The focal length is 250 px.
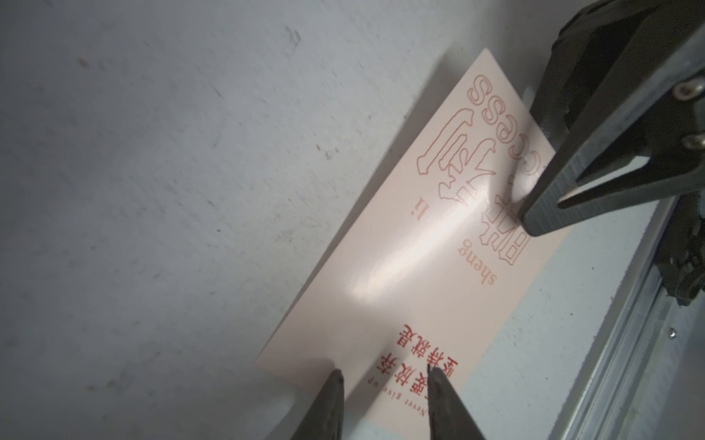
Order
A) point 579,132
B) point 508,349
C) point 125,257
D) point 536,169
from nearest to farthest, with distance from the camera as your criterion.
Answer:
point 125,257
point 579,132
point 536,169
point 508,349

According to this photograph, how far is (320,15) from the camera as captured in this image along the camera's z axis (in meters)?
0.093

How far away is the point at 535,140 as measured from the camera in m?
0.119

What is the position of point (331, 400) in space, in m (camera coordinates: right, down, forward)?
(-0.009, 0.049, 0.073)

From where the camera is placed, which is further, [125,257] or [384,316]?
[384,316]

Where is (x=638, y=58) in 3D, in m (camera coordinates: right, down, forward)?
(0.102, -0.057, 0.090)

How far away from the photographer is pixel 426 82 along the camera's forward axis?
0.374ft

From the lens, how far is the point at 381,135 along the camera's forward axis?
0.106m

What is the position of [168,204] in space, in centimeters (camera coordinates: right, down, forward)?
(-6.1, -0.6, 7.8)

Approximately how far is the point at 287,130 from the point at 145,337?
0.079 m

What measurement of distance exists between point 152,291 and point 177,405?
38 mm

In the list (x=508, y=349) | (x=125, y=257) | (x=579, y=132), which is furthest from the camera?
(x=508, y=349)

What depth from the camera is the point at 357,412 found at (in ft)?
0.367

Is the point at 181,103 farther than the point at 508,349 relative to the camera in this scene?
No

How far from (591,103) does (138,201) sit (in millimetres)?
169

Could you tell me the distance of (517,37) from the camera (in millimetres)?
138

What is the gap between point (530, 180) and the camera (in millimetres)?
122

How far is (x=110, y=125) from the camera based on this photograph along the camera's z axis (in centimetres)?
7.2

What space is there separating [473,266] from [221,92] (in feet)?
0.413

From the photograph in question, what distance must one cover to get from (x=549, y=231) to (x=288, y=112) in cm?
12.6

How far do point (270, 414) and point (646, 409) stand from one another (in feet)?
1.136

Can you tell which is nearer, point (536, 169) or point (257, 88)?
point (257, 88)

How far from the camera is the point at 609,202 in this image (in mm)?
108
